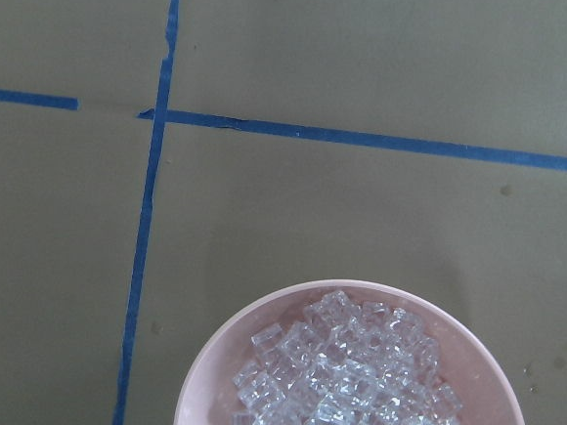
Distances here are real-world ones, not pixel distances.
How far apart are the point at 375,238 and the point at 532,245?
0.115 meters

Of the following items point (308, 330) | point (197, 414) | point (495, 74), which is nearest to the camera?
point (197, 414)

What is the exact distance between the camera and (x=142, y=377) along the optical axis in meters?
0.372

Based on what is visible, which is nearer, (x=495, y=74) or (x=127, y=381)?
(x=495, y=74)

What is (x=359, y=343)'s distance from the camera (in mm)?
312

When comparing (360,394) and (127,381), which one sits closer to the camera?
(360,394)

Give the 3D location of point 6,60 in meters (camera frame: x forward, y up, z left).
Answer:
(0.377, 0.130, 0.236)

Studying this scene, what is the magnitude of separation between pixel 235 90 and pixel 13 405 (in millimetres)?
328

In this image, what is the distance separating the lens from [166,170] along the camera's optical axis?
1.199ft

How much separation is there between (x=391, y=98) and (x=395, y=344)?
0.182 meters

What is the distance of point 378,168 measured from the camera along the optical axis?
0.350 metres

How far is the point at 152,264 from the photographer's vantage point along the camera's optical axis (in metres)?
0.369

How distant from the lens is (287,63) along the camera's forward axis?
0.354 m

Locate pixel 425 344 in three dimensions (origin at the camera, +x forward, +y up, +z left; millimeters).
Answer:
(309, -89, -96)

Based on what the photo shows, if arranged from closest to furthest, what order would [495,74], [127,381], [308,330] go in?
[308,330]
[495,74]
[127,381]

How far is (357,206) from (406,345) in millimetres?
107

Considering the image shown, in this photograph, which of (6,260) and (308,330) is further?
(6,260)

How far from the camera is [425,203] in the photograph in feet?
1.141

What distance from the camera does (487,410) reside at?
0.281m

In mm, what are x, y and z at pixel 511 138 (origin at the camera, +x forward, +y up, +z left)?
(341, 56, -171)

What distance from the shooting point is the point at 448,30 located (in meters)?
0.343

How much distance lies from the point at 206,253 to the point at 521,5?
0.306 m

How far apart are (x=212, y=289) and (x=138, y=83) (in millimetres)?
179
